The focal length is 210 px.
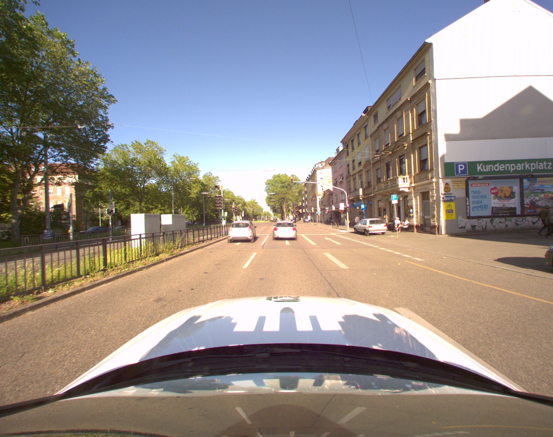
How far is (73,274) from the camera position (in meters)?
5.08

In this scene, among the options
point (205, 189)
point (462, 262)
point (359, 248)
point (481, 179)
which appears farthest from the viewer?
point (205, 189)

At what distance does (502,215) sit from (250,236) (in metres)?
17.8

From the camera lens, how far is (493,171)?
14855mm

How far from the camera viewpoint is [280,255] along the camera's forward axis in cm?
865

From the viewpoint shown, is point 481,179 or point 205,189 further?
point 205,189

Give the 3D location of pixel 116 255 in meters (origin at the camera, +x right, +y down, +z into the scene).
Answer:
(-4.89, 1.12, 6.19)

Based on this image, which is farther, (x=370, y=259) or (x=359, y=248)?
(x=359, y=248)

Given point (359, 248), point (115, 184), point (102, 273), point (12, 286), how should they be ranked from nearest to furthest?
point (12, 286) < point (102, 273) < point (359, 248) < point (115, 184)

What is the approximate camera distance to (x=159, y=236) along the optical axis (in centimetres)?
807

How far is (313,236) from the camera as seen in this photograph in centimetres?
1762

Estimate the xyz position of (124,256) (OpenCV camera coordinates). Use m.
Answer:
(-4.84, 1.20, 6.41)

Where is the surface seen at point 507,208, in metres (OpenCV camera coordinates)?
(16.24, -0.62, 14.79)

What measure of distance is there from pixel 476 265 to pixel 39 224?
32.3m

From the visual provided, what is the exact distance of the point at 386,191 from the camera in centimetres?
2057

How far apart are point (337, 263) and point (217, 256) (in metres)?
4.68

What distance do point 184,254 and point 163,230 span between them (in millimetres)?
1731

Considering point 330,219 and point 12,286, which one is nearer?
point 12,286

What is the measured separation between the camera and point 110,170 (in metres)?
34.6

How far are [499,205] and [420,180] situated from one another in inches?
205

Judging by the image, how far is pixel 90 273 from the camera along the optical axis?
5134 mm

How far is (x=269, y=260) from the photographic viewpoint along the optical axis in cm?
769

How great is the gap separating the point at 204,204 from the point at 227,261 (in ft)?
204
